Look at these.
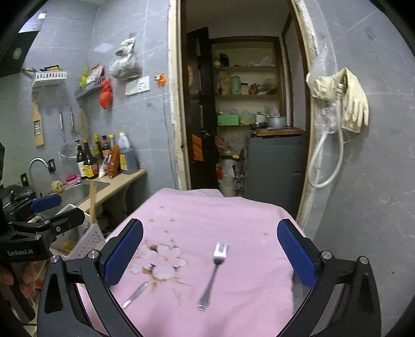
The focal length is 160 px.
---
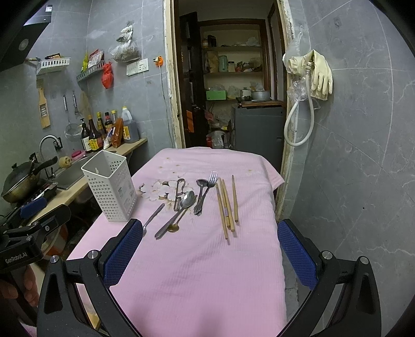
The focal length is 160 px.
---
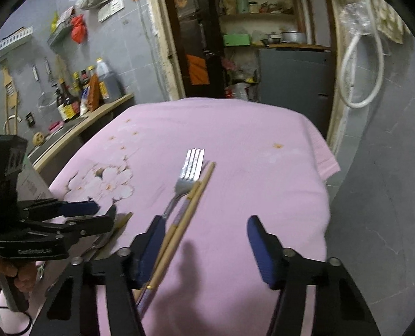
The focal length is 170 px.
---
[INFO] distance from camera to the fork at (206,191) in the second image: 463 mm.
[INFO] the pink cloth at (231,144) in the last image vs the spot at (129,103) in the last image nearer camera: The pink cloth at (231,144) in the last image.
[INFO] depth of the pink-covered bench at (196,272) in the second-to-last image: 250 mm.
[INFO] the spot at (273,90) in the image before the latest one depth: 1677 mm.
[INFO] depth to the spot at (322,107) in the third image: 800 mm.
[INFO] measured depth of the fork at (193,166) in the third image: 221 mm.
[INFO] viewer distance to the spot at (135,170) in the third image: 236 mm.
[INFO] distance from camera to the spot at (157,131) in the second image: 998 mm.
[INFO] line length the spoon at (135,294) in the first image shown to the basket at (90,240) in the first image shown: 141 mm.
